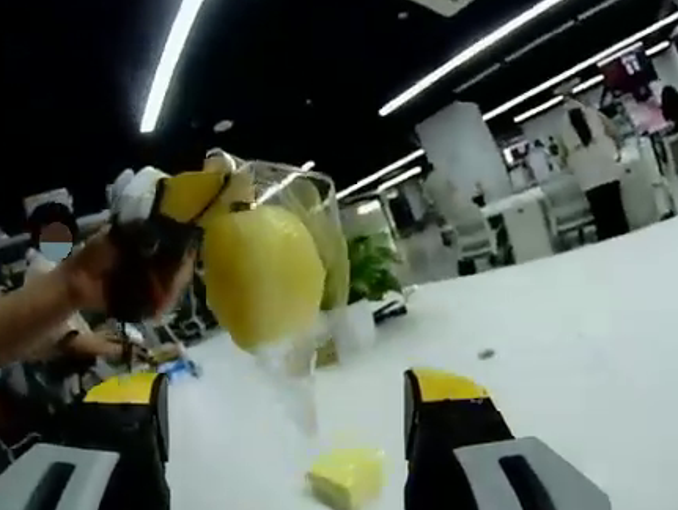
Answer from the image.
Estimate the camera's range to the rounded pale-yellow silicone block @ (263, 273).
14.2 cm
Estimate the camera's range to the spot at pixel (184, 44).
172.3 cm
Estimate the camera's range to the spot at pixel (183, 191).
18.3 cm
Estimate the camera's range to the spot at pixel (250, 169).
16.9 cm
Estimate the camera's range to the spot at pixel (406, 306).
115.3 cm
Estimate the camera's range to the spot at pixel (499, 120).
532.1 cm
